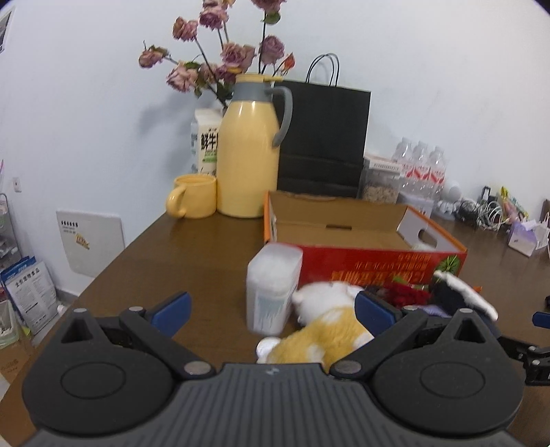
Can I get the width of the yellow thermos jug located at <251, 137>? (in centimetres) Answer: 13.1 cm
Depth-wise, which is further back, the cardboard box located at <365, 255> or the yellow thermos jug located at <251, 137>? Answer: the yellow thermos jug
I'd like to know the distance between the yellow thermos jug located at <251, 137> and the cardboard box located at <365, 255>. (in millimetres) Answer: 325 mm
